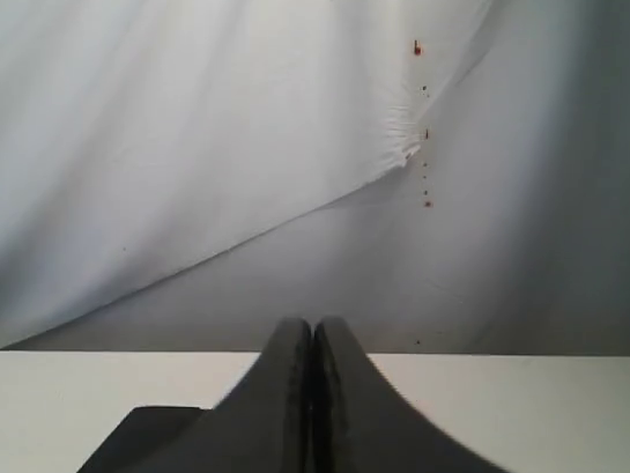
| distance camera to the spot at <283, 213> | 0.982 meters |
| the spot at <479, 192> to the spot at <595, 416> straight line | 0.450 meters |
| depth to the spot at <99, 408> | 0.614 meters |
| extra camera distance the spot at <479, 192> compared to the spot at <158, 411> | 0.446 meters |
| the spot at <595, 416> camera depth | 0.573 meters |
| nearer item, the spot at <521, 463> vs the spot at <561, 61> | the spot at <521, 463> |
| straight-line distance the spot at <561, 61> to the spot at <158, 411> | 0.771 meters |
